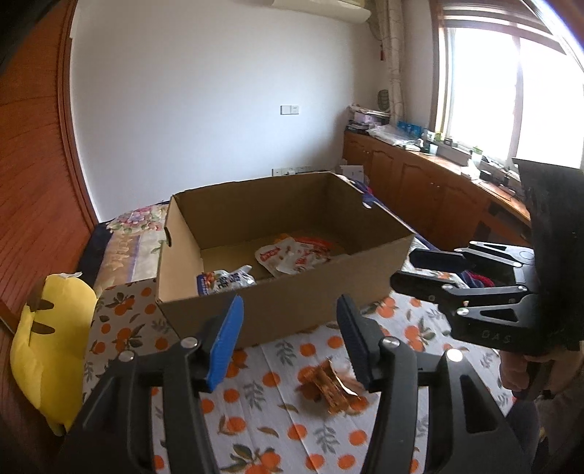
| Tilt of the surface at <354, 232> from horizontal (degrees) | 86 |
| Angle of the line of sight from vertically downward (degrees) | 54 |
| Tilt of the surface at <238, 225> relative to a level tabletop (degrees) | 88 |
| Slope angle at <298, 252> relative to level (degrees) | 16 |
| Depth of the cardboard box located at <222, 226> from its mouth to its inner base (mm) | 119 |
